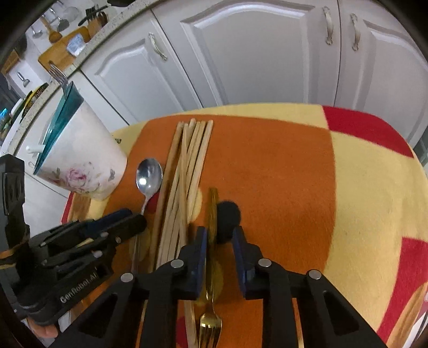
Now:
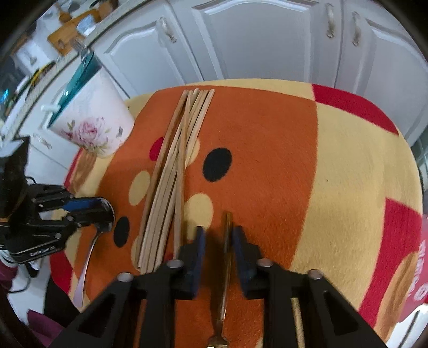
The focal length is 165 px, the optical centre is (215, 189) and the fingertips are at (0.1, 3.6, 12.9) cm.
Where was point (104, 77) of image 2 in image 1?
[87, 113]
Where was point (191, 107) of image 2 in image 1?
[188, 146]
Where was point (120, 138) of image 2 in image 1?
[113, 181]
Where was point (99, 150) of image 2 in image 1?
[92, 195]
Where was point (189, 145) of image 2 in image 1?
[190, 197]
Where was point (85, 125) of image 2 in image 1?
[72, 172]
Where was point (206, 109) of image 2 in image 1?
[205, 147]
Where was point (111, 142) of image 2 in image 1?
[104, 186]
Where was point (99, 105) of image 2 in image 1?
[84, 147]
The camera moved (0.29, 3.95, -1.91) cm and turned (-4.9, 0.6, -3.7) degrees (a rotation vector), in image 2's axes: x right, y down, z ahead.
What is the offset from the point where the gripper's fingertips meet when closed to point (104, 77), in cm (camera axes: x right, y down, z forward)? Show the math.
In image 1: (87, 113)
Lens distortion: too large to triangulate
Depth ~ 14.3 cm
Right of the camera ~ -14.7 cm
Down from the camera ~ -14.9 cm
From the fingertips = (right, down, depth) - fingertips = (-14.7, -14.9, 14.3) - (0.1, 3.6, 12.9) = (-14.8, -18.5, 1.4) cm
Is that point where the fingertips would close? no
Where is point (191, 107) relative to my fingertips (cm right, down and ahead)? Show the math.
In image 1: (188, 146)
Lens distortion: too large to triangulate
Depth ~ 19.6 cm
Right of the camera ~ -3.2 cm
Down from the camera ~ -10.8 cm
From the fingertips = (right, down, depth) - fingertips = (-3.2, -10.8, 19.6) - (0.1, 3.6, 12.9) = (-3.3, -14.4, 6.7) cm
Is that point where the fingertips would close? no
